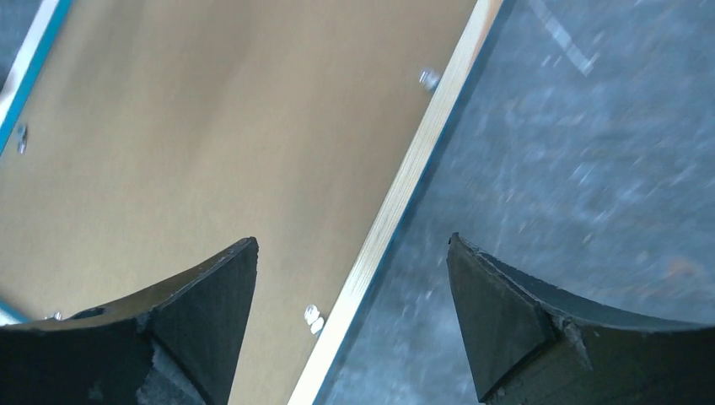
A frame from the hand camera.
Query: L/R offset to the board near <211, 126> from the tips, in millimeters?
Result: Left: 109 millimeters
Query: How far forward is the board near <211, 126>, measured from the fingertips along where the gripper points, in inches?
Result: 5.5 inches
